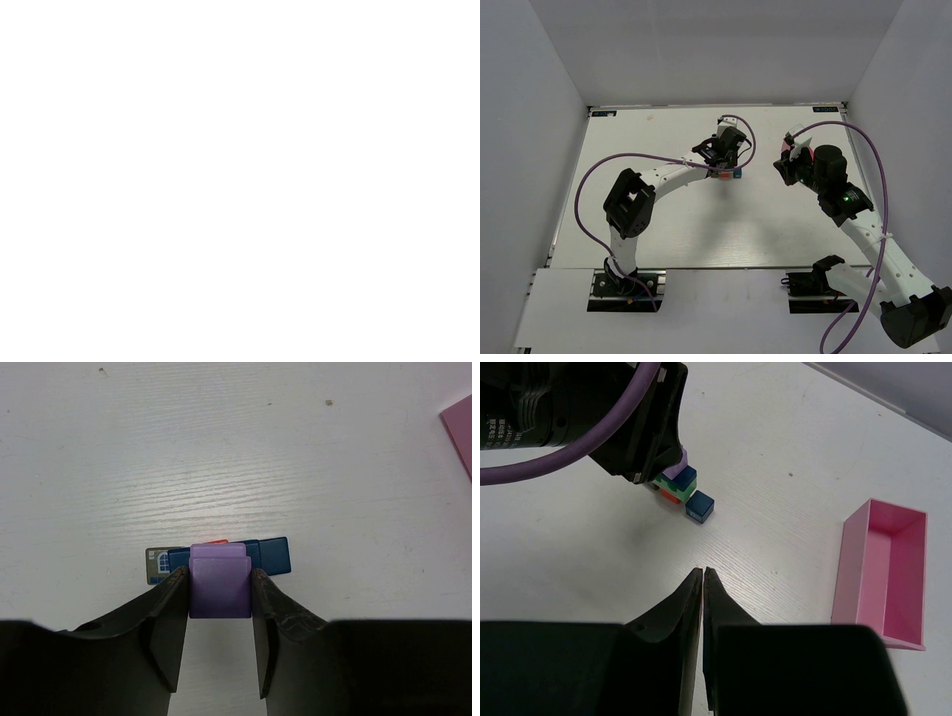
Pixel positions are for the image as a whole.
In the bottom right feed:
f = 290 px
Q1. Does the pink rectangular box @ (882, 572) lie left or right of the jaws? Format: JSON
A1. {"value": "right"}

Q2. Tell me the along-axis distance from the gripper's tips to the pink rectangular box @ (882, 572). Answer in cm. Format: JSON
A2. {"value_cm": 14.1}

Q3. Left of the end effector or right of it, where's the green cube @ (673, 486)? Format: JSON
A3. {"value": "left"}

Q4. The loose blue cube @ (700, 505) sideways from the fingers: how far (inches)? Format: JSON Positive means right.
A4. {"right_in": -0.7}

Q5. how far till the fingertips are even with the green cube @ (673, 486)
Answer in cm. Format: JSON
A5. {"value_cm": 20.5}

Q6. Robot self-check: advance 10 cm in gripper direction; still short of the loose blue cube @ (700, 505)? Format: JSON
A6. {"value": true}

